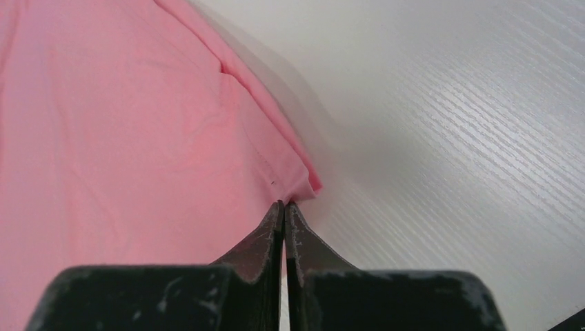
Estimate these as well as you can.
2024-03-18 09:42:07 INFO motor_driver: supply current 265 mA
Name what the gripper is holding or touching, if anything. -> The corner of a pink cloth
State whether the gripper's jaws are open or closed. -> Closed, or nearly so
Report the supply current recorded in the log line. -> The recorded supply current is 265 mA.
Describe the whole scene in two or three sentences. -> A pink cloth lies across the left side of a plain, pale surface. The dark jaws of a gripper reach in from the bottom edge, with their tips together at a corner of the cloth. The right side of the surface is mostly bare, apart from a small dark shape at the lower right edge.
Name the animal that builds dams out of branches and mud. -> The beaver
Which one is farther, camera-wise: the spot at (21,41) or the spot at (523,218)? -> the spot at (21,41)
